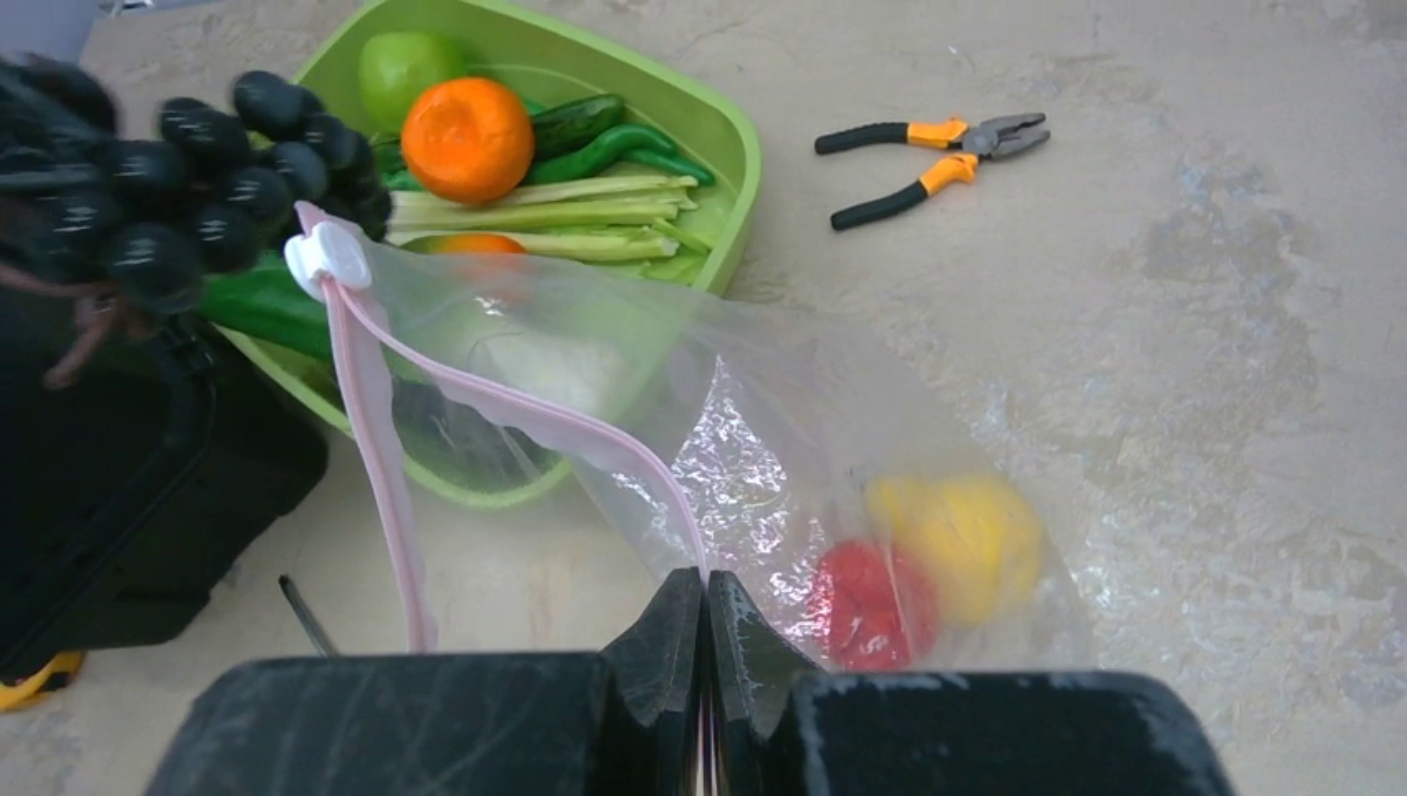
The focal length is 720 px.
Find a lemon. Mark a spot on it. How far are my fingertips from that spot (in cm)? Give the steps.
Where the fingertips would meet: pixel (704, 584), depth ≈ 14.6 cm
Lemon: pixel (964, 521), depth ≈ 36.8 cm
Ahead = object depth - fingertip depth = 36.8 - 14.6 = 22.2 cm
Right of the fingertips ≈ 13.0 cm
Down from the fingertips ≈ 2.3 cm
Straight-line distance = √(ahead² + right² + down²) = √(22.2² + 13.0² + 2.3²) = 25.8 cm
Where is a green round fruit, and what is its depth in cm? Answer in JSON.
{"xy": [412, 62], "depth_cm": 48.9}
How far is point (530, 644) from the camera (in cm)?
43.1
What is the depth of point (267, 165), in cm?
20.6
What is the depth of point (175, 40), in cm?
67.9
